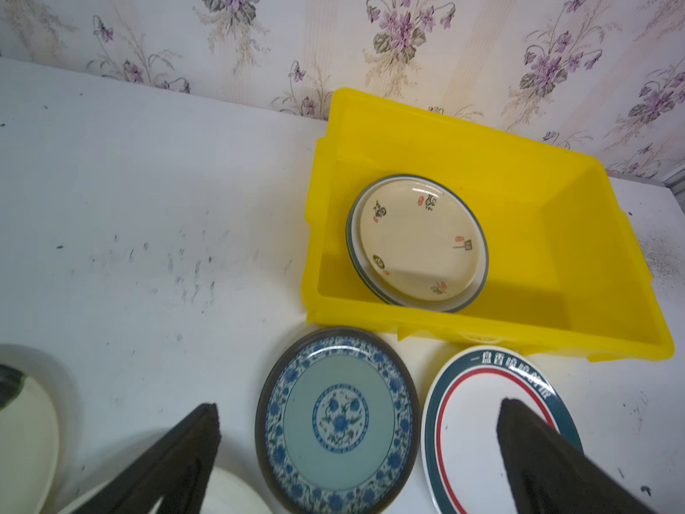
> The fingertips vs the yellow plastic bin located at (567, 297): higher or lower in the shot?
lower
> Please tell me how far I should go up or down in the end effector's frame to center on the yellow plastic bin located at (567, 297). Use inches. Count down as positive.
5.3
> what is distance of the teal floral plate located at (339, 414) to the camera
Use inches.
10.8
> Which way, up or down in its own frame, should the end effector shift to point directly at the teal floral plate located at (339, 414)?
down
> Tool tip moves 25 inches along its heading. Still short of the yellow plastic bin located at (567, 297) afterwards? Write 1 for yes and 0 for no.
0
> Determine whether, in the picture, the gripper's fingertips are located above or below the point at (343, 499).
above
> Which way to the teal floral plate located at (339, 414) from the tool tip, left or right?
left
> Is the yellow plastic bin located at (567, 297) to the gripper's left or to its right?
right
